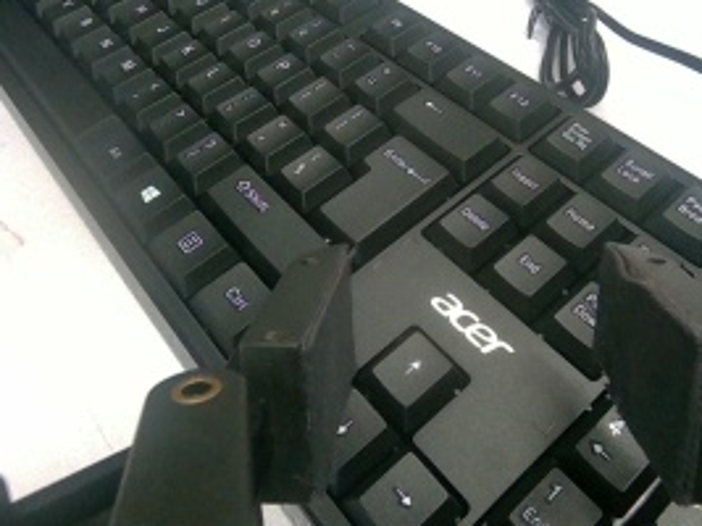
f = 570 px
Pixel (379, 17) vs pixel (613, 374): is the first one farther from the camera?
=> yes
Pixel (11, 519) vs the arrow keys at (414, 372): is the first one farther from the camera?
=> no
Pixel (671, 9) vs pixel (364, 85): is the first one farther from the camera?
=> yes
